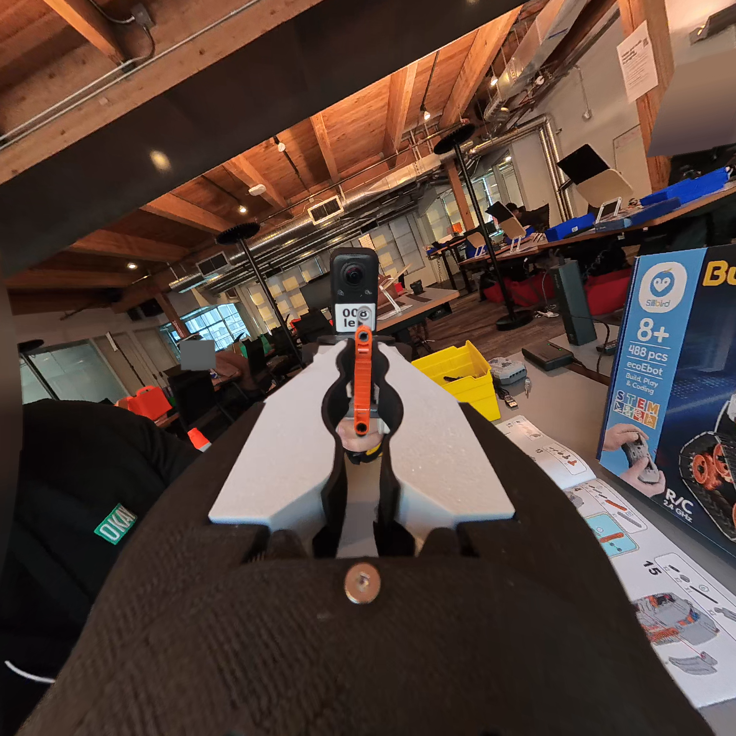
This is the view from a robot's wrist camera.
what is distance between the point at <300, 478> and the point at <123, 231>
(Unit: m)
6.56 m.
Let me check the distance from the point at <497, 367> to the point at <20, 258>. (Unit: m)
4.21 m.
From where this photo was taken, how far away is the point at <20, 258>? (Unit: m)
2.84 m.
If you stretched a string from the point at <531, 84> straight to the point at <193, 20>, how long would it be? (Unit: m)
4.89 m.
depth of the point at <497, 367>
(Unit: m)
0.67 m.
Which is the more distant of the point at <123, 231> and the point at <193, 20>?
The point at <123, 231>.
